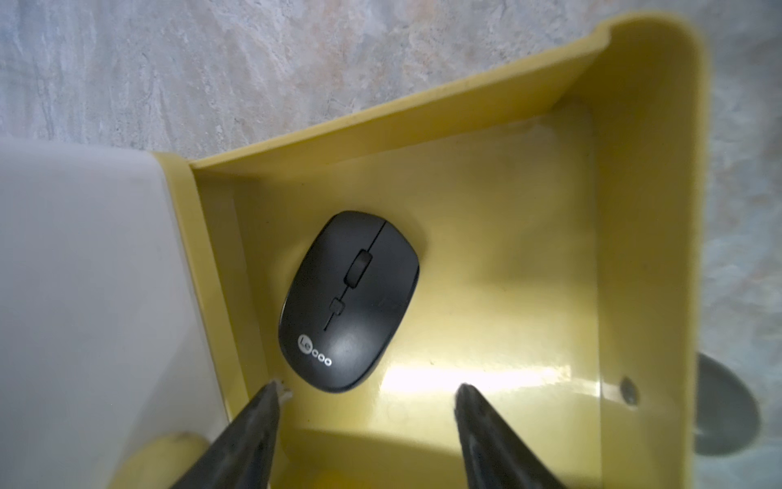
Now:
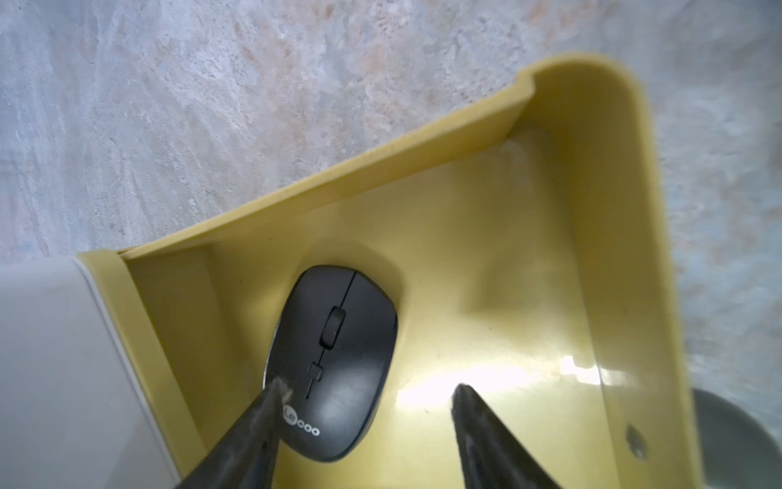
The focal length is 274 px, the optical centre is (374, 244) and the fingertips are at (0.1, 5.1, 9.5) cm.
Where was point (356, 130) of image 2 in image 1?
[394, 76]
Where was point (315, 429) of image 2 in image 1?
[327, 359]
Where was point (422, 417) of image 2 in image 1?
[425, 367]
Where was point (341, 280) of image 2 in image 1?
[371, 227]
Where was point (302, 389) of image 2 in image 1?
[321, 321]
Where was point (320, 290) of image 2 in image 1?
[349, 234]
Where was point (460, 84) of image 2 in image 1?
[501, 43]
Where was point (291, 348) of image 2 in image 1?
[314, 283]
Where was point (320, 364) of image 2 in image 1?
[342, 300]
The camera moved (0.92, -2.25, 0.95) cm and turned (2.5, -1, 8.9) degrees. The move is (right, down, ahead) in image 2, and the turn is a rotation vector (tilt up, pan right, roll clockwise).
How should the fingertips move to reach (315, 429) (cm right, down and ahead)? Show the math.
Match in image 1: (327, 359)
Lens distortion: small, but non-square pixels can throw off triangulation
Estimated depth: about 14.1 cm
Right of the camera: about -3.0 cm
Down from the camera: about 8.9 cm
From the fingertips = (right, down, depth) - fingertips = (-3.0, 8.9, 14.1) - (0.1, 5.1, 9.5) = (-3.1, 3.8, 4.6) cm
Between the fingers? no
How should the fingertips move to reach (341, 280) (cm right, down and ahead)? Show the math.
Match in image 1: (371, 227)
Lens distortion: small, but non-square pixels can throw off triangulation
Estimated depth: about 13.3 cm
Right of the camera = (x - centre x) * depth / focal length = (341 - 374) * 13.3 / 274 = -1.6 cm
Down from the camera = (y - centre y) * depth / focal length = (280 - 244) * 13.3 / 274 = 1.7 cm
From the fingertips = (right, down, depth) - fingertips = (-1.6, 1.7, 13.3) - (0.1, 5.1, 9.5) = (-1.7, -3.4, 3.8) cm
Between the fingers? no
